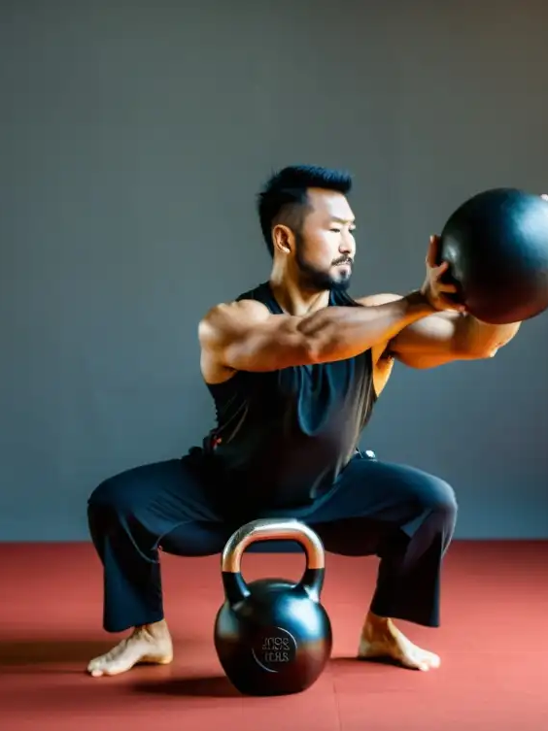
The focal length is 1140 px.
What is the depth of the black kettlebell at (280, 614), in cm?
247.9
